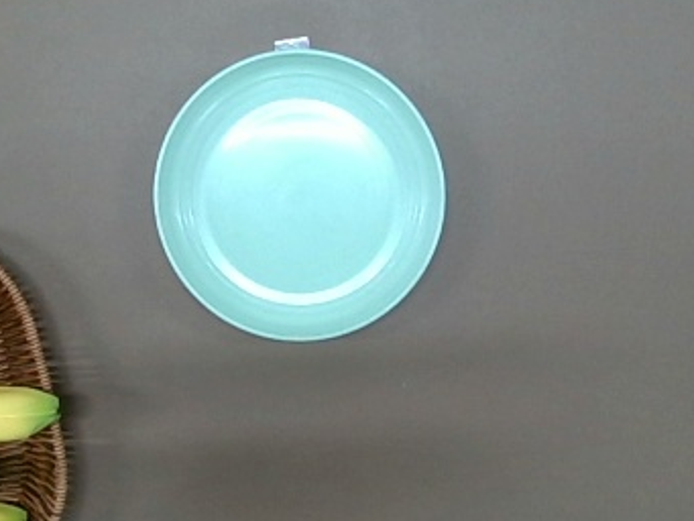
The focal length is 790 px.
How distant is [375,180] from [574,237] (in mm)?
147

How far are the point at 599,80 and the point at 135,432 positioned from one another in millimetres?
413

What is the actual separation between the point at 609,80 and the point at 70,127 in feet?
1.234

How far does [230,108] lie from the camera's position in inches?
21.09

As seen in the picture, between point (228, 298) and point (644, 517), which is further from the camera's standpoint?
point (644, 517)

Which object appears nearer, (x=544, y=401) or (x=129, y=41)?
(x=129, y=41)

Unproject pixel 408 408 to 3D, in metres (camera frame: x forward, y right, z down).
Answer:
(0.573, 0.043, 0.107)

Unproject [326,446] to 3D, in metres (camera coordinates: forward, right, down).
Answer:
(0.573, -0.016, 0.136)

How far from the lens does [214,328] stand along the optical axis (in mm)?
562

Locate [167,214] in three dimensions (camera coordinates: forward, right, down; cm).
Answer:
(53.3, -12.3, -3.1)

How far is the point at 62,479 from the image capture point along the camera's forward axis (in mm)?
538

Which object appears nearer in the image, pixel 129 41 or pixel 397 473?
pixel 129 41

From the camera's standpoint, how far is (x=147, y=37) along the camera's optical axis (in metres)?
0.540

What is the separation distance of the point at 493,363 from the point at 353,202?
6.04 inches

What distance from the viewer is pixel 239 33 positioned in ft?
1.782

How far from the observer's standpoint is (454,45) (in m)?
0.550

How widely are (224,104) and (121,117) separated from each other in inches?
3.01

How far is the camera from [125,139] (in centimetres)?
54.7

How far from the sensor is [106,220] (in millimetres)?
552

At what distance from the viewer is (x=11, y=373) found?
0.541 metres

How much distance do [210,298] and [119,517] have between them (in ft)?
0.605
